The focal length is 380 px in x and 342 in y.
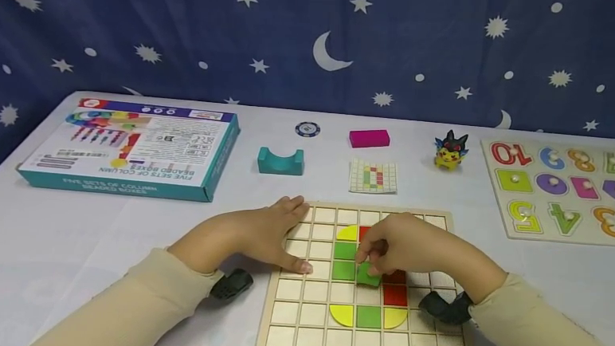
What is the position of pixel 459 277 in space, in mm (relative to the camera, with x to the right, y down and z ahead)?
(134, 102, 315)

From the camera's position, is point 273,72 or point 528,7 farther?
point 273,72

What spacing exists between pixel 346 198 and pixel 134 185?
0.27m

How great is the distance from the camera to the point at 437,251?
1.075 ft

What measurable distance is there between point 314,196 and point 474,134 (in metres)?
0.32

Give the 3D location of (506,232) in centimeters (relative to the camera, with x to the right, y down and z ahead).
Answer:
(26.5, 8.6, 47.3)

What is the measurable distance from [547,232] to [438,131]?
259mm

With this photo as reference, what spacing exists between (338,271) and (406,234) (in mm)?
118

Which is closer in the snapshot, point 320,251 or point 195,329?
point 195,329

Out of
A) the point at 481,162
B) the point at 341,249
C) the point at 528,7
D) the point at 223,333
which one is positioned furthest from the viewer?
the point at 481,162

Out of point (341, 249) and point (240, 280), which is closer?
point (240, 280)

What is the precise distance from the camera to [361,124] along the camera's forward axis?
64.8cm

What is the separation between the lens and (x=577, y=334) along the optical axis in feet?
0.89

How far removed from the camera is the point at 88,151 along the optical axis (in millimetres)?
539

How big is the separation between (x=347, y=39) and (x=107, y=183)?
380 mm

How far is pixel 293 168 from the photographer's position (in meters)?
0.55

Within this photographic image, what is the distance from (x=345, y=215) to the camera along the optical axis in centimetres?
49.5

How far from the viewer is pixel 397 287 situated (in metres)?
0.41

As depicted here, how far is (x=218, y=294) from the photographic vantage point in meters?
0.38

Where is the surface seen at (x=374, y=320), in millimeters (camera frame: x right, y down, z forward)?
(70, 173, 382)

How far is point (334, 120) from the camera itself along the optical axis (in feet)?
2.15

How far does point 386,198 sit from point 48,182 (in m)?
0.43

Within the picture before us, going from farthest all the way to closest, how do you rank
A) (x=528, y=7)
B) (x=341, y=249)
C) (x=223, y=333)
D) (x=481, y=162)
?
1. (x=481, y=162)
2. (x=528, y=7)
3. (x=341, y=249)
4. (x=223, y=333)
